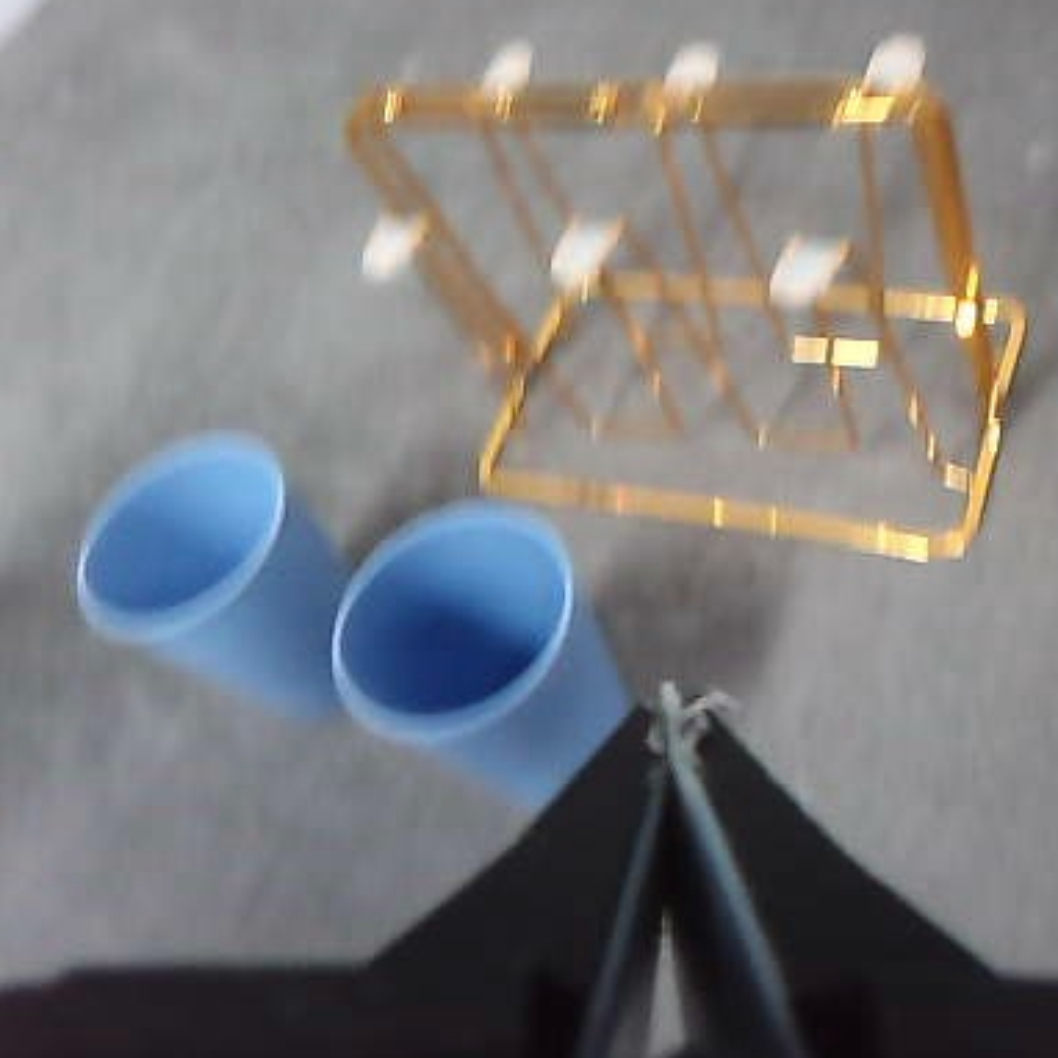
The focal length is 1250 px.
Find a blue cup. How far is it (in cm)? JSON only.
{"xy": [474, 660], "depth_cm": 47.1}
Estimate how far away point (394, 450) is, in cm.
60.0
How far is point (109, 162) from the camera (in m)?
0.819
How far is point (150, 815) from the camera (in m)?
0.518
